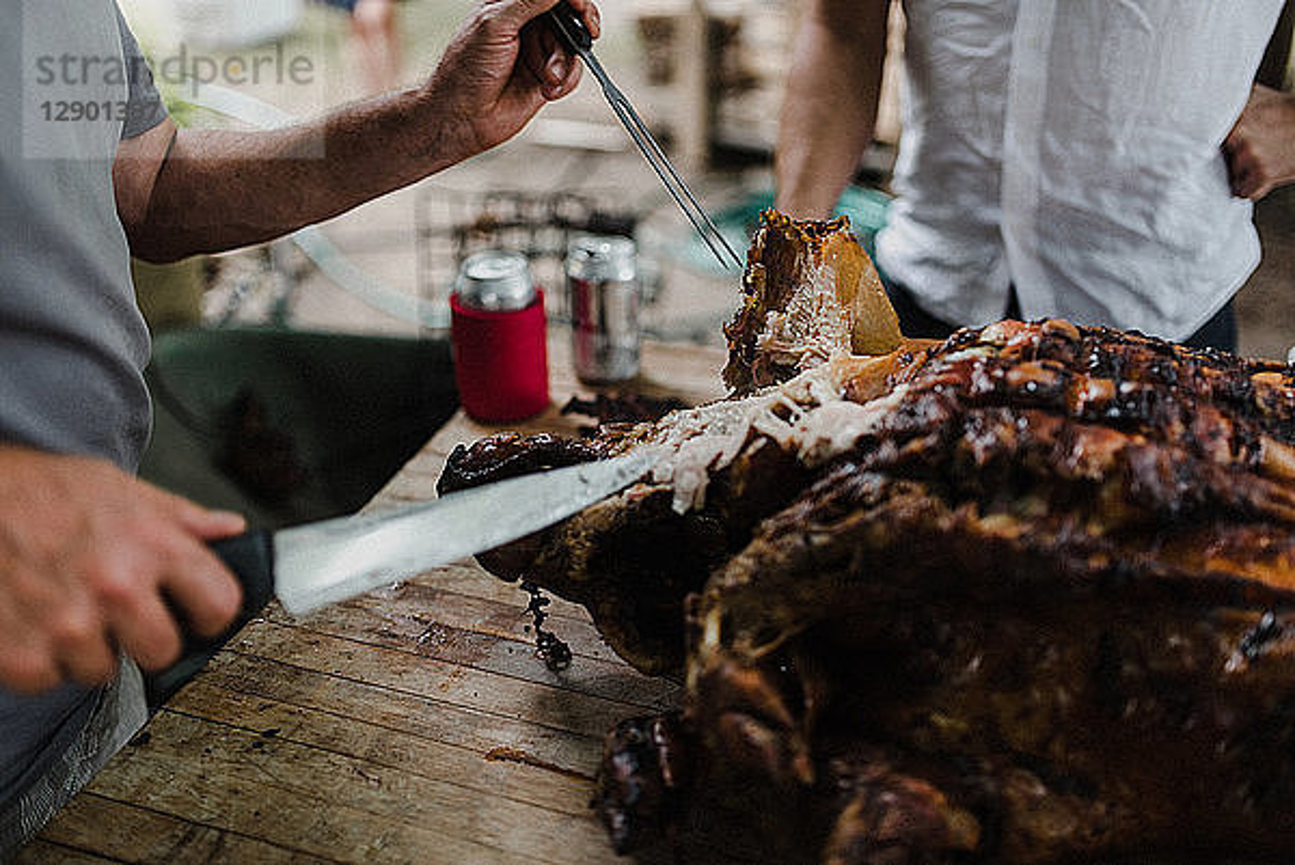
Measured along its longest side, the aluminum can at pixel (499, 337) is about fourteen centimetres.
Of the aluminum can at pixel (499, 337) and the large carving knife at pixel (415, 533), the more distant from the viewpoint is the aluminum can.
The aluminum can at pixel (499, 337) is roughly eight centimetres across.
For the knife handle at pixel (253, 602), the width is three centimetres.
